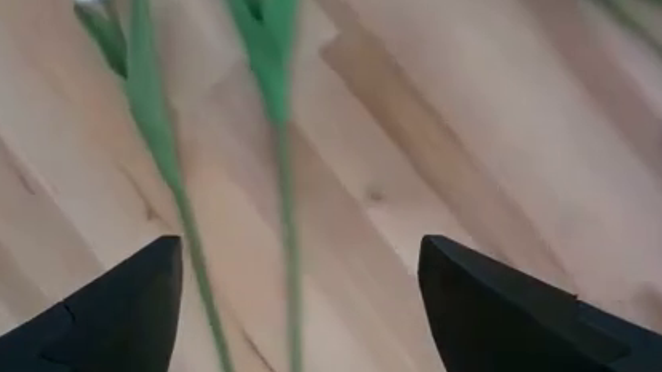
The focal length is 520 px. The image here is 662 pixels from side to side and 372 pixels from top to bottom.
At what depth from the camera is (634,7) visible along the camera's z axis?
239 millimetres

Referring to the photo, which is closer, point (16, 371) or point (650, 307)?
point (16, 371)

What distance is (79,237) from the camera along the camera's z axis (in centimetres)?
27.7

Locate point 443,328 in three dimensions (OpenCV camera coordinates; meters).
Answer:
(0.020, 0.026, 0.100)

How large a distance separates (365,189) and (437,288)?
0.532 feet

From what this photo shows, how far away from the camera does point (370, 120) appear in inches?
10.05

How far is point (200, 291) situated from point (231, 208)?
5.1cm

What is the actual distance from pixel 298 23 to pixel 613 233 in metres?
0.178

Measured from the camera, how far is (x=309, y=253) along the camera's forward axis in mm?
271

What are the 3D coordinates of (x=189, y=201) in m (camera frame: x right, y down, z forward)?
(-0.075, 0.008, 0.269)

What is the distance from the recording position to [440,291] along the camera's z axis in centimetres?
10.1

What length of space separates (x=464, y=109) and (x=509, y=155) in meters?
0.030

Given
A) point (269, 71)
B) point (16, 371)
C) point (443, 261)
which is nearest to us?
point (16, 371)

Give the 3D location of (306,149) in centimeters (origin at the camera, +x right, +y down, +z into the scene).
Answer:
(-1.3, -1.9, 26.0)

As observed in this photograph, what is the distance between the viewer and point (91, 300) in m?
0.071

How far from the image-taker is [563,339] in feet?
0.227

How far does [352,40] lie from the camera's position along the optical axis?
248 mm

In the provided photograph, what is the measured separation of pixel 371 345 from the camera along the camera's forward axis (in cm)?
27.9

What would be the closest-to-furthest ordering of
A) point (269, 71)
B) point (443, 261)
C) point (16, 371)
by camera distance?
point (16, 371), point (443, 261), point (269, 71)

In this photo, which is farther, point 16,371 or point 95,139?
point 95,139

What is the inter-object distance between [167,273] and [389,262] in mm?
193

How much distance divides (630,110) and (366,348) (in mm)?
169

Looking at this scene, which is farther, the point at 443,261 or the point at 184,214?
the point at 184,214
